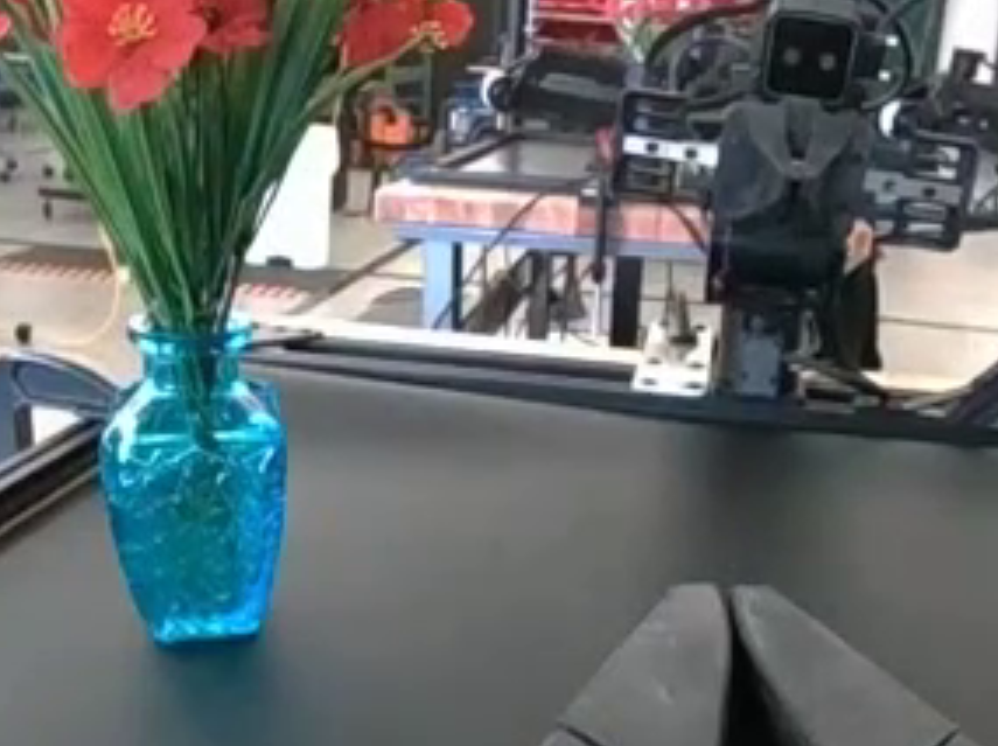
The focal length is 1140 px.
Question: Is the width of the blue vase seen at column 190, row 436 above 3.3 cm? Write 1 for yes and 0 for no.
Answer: 1

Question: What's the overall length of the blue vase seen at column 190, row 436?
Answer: 12.5 cm

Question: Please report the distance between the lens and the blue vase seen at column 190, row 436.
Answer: 43.2 cm

